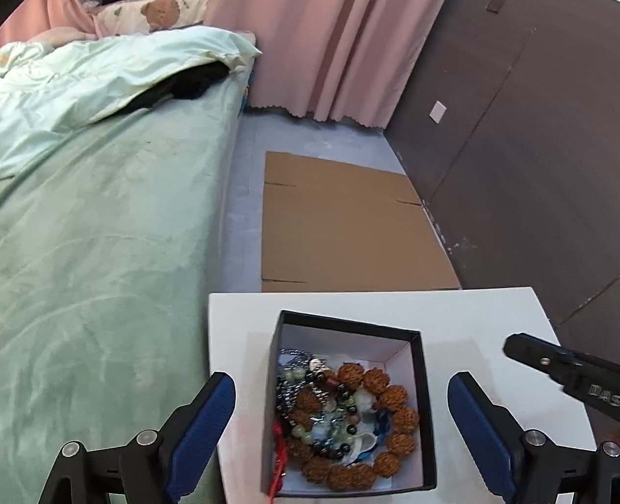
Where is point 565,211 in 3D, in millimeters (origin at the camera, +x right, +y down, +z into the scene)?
(659, -136, 576)

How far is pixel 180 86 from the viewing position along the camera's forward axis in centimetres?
49.6

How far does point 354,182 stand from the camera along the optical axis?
123.3 cm

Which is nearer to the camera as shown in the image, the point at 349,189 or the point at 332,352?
the point at 332,352

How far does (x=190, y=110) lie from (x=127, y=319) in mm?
425

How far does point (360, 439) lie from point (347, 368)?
0.174 feet

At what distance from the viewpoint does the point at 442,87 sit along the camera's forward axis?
112.4cm

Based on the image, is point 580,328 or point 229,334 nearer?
point 229,334

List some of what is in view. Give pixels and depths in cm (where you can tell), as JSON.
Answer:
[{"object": "black jewelry box", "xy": [423, 393], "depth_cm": 17.6}, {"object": "silver chain", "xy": [296, 361]}, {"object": "dark wall panel", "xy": [558, 148], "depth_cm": 59.4}, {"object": "green bed", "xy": [68, 270]}, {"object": "white table", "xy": [484, 314], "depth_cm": 31.1}]

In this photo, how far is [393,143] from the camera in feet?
5.046

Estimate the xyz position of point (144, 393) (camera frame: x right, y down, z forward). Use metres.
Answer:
(-0.126, 0.098, 0.181)

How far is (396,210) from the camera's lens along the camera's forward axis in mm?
1173

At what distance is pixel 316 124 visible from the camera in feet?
5.064

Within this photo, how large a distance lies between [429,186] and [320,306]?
3.678 feet

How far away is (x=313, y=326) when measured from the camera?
20.0 cm

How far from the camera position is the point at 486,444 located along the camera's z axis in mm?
62

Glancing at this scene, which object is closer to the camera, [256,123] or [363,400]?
[363,400]

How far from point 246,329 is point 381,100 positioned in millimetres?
1531
